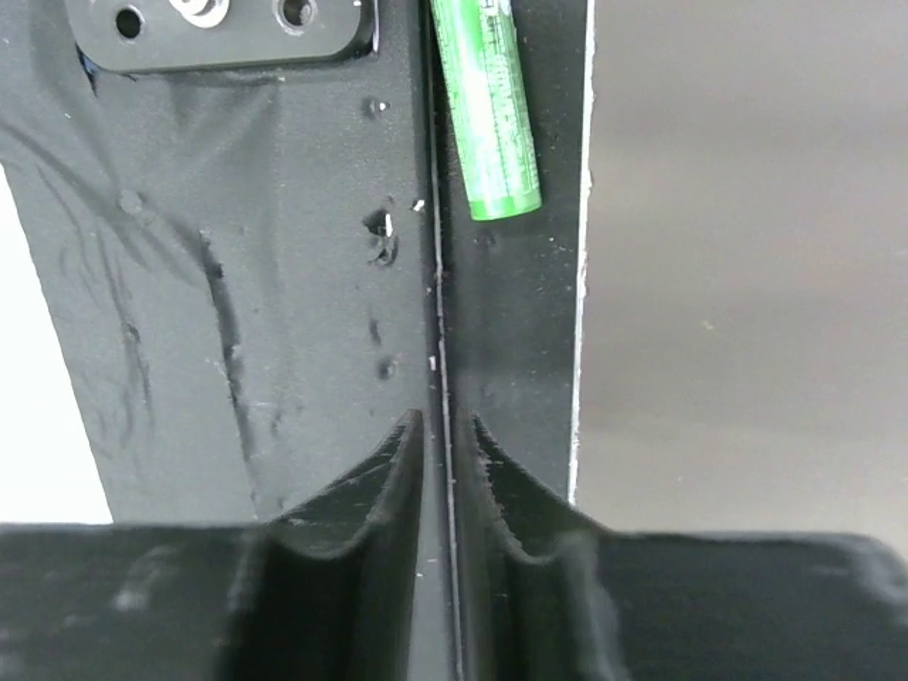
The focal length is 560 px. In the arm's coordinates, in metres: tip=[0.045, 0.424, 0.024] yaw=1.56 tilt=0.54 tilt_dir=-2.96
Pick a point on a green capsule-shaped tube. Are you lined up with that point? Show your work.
Green capsule-shaped tube: pixel (477, 34)
Spot straight below the gripper: (447, 393)
Offset right in the image: about 0.007 m
Offset up in the image: about 0.094 m
Image right, in the arm's axes = (cos(yaw), sin(yaw)) = (cos(1.56), sin(1.56)) = (0.011, 1.000)
Image up, in the arm's axes = (-sin(yaw), cos(yaw)) = (-1.000, 0.011)
Move = offset right * image right + offset up * image up = 0.007 * (0.011, 1.000) + 0.094 * (-1.000, 0.011) = (-0.094, 0.008) m
New position = tip + move = (0.045, 0.424) + (-0.094, 0.008) = (-0.049, 0.432) m
Distance to move = sqrt((-0.094)^2 + 0.008^2) = 0.094 m
Lined up (within 0.02 m)? 0.094 >= 0.02, so no
